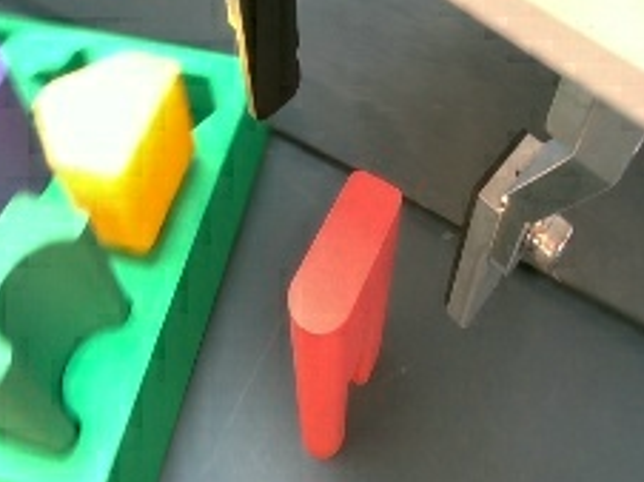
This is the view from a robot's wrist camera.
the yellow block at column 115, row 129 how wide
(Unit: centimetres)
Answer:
I'd say 6.6 cm.
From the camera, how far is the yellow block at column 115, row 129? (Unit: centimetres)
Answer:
Estimated at 19.9 cm.
